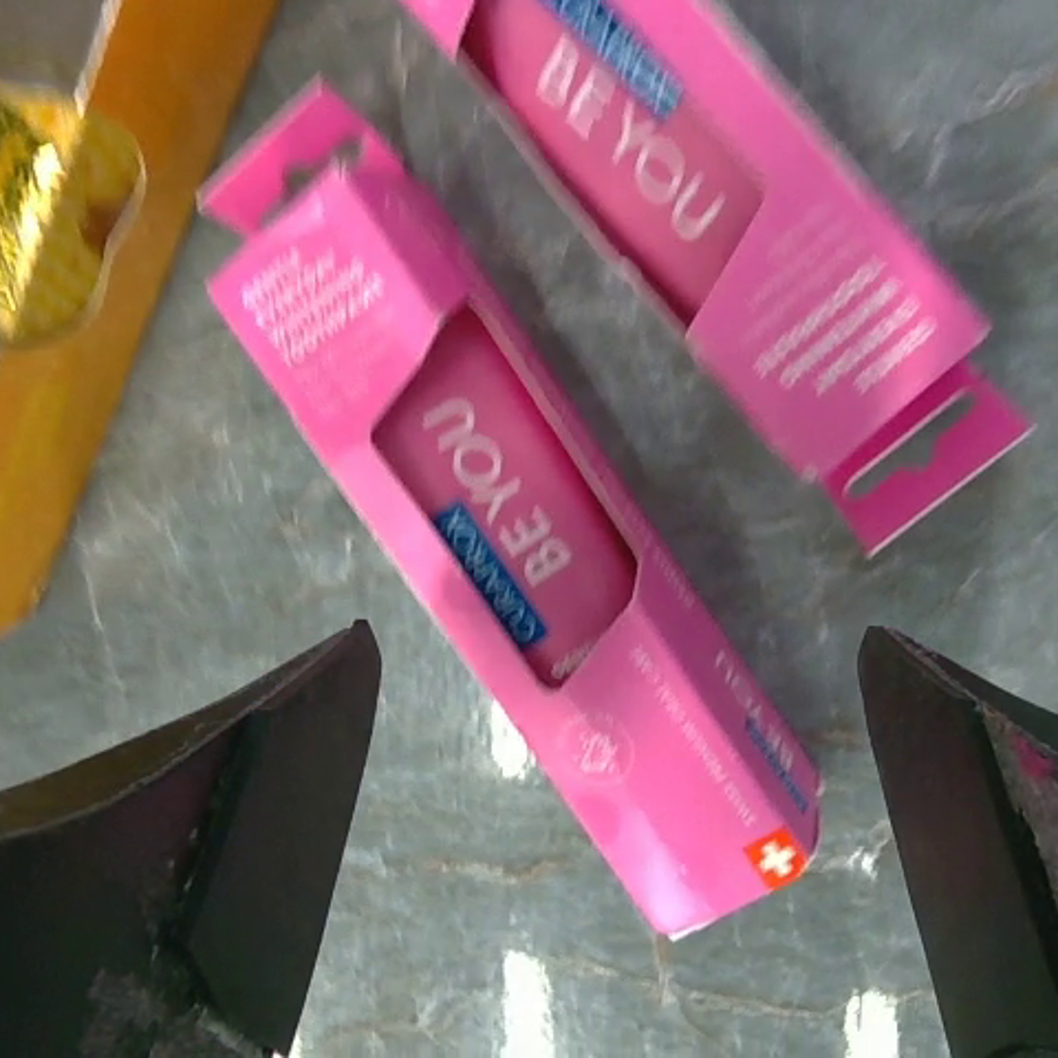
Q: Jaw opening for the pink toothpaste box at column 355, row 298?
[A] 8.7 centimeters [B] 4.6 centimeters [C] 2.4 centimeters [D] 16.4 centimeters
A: [B]
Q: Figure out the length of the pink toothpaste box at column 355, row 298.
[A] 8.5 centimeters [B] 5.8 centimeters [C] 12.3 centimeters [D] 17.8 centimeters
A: [D]
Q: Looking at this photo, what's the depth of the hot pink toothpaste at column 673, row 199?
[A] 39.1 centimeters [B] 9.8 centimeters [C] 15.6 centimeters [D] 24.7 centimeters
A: [C]
